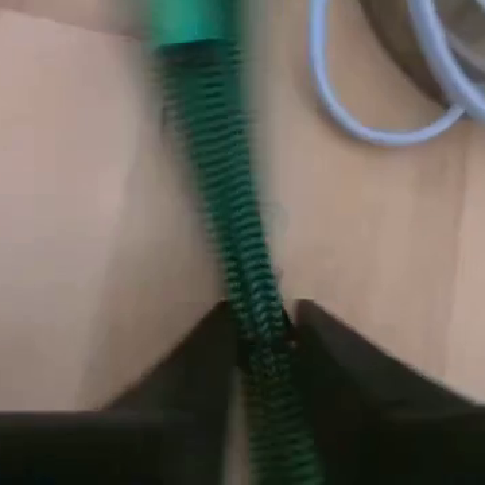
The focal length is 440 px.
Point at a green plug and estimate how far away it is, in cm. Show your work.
Pixel: (185, 20)
Opposite edges: (150, 23), (233, 23)
Apparent size = 233 - 150 = 83 px
True size ≈ 1.9 cm
Distance from the camera = focal length × true size / apparent size = 440 × 1.9 / 83 = 10.1 cm
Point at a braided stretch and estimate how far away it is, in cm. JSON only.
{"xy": [248, 291], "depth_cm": 9.2}
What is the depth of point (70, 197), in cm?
10.0
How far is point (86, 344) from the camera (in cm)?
9.9
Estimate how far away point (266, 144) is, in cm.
10.7
